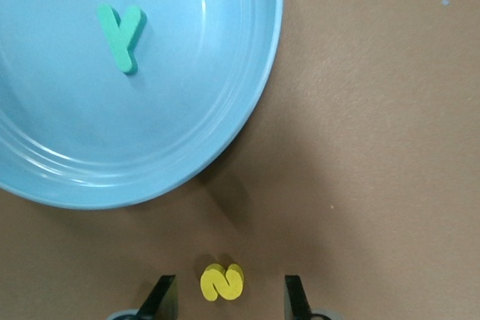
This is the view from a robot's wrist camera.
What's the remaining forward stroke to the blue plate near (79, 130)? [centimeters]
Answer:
2.2 centimeters.
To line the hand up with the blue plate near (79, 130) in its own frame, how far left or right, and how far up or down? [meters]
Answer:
0.084 meters to the left / 0.082 meters up.
